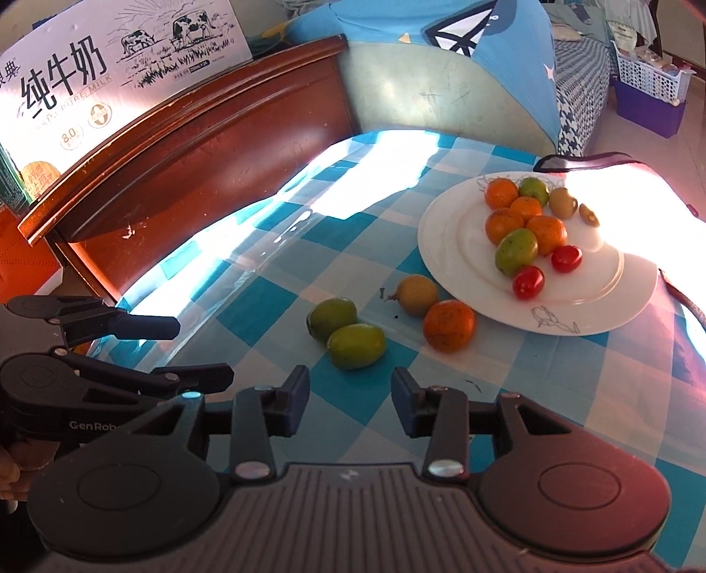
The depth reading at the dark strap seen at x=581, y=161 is 27.3 cm.
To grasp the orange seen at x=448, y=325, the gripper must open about 3.1 cm.
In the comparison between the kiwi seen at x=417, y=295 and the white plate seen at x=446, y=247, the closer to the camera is the kiwi.
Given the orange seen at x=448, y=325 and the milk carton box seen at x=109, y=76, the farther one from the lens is the milk carton box.
